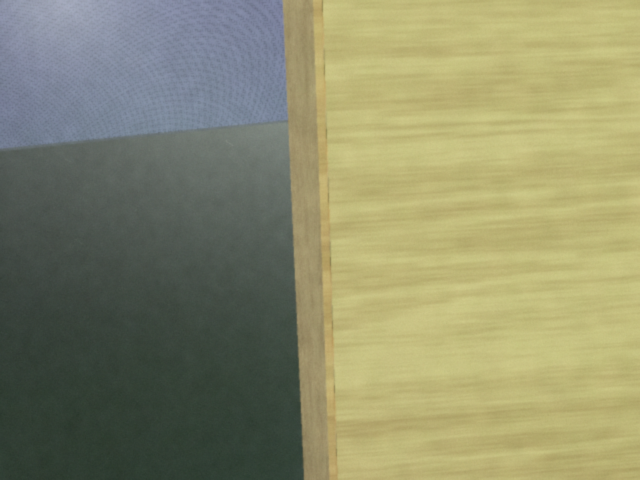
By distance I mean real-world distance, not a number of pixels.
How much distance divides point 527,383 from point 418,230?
0.332 ft

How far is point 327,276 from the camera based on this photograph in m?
0.386

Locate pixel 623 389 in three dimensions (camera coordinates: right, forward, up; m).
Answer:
(0.156, 0.417, -0.077)

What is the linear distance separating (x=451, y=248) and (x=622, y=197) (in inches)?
3.35

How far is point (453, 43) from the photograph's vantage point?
0.357 m

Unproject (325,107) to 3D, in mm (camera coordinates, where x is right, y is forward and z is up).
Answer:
(2, 362, 59)

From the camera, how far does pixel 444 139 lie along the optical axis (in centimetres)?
36.9

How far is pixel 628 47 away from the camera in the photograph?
1.200 ft

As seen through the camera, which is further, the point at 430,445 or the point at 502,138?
the point at 430,445

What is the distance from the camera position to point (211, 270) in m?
1.061

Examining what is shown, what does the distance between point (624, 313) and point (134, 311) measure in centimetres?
73.9

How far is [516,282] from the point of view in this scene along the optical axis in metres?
0.393

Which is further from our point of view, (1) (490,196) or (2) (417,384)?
(2) (417,384)

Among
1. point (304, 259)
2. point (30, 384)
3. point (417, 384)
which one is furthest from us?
point (30, 384)

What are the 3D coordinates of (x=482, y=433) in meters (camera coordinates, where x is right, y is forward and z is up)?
(0.083, 0.415, -0.099)

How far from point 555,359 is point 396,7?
0.625 feet

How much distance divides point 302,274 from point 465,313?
15.7cm

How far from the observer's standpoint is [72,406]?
40.51 inches

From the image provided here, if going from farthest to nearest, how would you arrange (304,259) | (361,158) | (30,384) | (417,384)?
1. (30,384)
2. (304,259)
3. (417,384)
4. (361,158)

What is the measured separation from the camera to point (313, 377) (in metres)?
0.487

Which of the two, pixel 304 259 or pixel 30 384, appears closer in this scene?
pixel 304 259

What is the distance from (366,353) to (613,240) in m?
0.131

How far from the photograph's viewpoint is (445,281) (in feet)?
1.276
